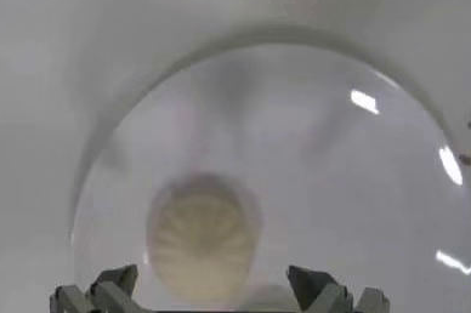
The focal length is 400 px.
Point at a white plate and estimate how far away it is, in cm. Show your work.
Pixel: (281, 117)
Opposite edges: (256, 297), (345, 56)
Span in pixels = sqrt((345 - 256)**2 + (297 - 56)**2) = 257 px
Physical span ~ 19.6 cm
Depth = focal length * physical span / span in pixels = 400 * 19.6 / 257 = 30.5 cm
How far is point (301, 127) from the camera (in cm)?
30.3
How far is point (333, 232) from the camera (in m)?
0.32
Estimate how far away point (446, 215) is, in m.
0.32
